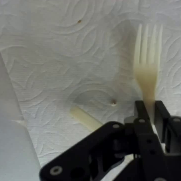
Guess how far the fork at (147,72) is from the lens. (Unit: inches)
6.5
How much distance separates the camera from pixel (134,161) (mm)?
91
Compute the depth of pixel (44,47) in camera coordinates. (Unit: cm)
16.6
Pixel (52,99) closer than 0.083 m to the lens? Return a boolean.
False
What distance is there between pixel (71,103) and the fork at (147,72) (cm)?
7.6
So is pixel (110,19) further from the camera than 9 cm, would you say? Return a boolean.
True
